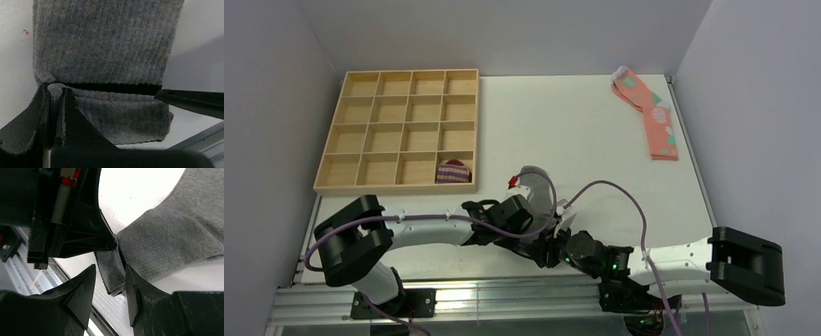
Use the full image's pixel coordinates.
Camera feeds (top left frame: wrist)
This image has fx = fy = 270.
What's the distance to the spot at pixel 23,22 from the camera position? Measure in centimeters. 13.3 centimeters.
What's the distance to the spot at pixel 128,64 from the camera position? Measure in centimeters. 15.4 centimeters.
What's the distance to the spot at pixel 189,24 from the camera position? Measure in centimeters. 16.7 centimeters.
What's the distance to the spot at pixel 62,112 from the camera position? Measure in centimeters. 10.4 centimeters.
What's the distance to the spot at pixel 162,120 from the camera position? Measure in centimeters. 16.0 centimeters.
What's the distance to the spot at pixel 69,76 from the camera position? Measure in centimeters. 14.7 centimeters.
